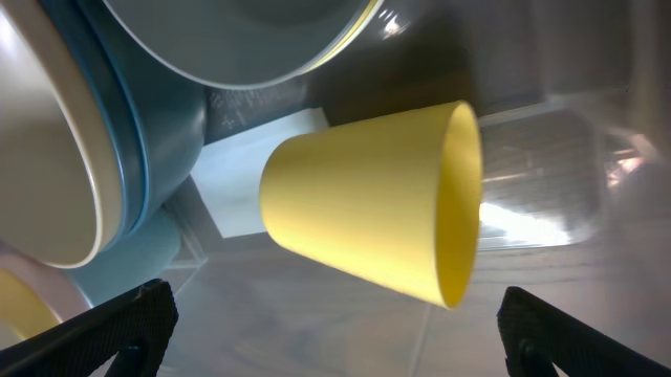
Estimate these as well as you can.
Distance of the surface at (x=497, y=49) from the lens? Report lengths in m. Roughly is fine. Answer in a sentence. In camera coordinates, the surface at (x=497, y=49) has a depth of 0.14 metres.
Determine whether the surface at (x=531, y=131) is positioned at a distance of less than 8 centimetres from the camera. No.
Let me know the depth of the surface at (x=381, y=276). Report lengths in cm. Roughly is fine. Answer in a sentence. The depth of the surface at (x=381, y=276) is 12 centimetres.
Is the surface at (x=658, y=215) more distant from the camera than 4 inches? Yes.
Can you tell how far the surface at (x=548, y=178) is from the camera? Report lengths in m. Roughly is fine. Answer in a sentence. The surface at (x=548, y=178) appears at a camera distance of 0.16 metres.
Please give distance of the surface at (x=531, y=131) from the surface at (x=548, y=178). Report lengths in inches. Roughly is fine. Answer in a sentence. The 3D distance between the surface at (x=531, y=131) and the surface at (x=548, y=178) comes to 1 inch.
